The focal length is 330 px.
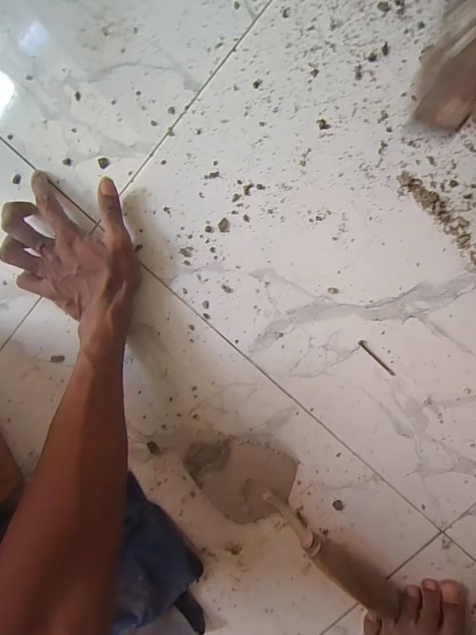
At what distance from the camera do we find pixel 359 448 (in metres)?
0.354

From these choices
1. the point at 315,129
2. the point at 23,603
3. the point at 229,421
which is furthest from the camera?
the point at 229,421

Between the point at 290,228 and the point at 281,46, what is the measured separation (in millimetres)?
171

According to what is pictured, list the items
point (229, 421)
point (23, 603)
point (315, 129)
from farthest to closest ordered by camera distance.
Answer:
point (229, 421) → point (315, 129) → point (23, 603)

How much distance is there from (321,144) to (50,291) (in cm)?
31.0

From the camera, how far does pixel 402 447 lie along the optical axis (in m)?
0.350

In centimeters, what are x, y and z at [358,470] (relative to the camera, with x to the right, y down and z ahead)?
(13.1, 16.7, 35.7)

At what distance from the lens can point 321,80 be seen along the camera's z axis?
315mm

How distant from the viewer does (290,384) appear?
0.352m

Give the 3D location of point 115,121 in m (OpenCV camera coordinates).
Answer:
(-0.125, -0.200, 0.333)

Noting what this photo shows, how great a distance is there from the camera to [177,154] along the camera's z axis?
332 millimetres

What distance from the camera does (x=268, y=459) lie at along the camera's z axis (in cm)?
34.3

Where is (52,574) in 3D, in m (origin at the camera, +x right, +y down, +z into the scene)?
(-0.114, 0.158, 0.202)

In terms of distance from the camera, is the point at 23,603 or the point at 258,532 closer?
the point at 23,603

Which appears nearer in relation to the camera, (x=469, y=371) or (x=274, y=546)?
(x=469, y=371)

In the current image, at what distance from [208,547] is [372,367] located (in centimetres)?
28.0

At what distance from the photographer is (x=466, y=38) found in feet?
0.696

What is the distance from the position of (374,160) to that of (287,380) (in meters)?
0.237

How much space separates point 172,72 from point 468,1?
0.805ft

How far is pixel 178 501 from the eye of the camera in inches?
14.91

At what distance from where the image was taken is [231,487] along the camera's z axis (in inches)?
13.30

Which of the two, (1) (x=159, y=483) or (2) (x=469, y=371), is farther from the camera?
(1) (x=159, y=483)

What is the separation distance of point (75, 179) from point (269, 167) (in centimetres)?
20.1
